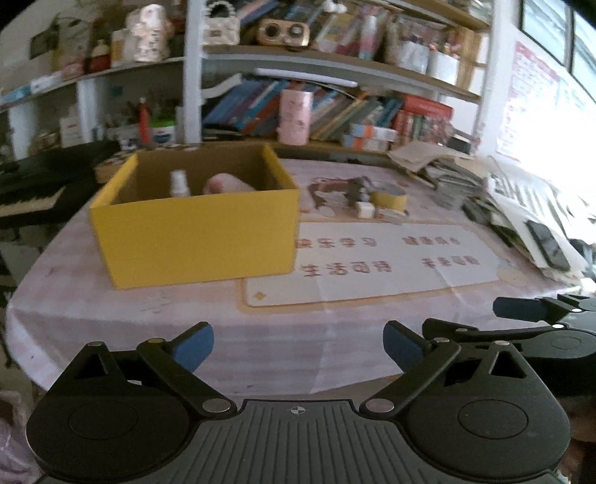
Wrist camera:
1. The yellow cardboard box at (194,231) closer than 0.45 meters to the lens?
yes
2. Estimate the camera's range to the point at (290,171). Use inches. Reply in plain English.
Along the camera's viewing axis, the point at (290,171) is 26.8 inches out.
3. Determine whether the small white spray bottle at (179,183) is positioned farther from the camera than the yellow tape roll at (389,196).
no
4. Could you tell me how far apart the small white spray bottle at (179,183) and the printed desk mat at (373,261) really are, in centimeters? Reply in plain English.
The real-world distance between the small white spray bottle at (179,183) and the printed desk mat at (373,261) is approximately 29.1 centimeters.
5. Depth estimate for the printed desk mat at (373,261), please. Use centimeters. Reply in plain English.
The camera sees the printed desk mat at (373,261) at a depth of 40.6 centimeters.
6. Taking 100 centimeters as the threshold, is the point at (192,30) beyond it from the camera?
no
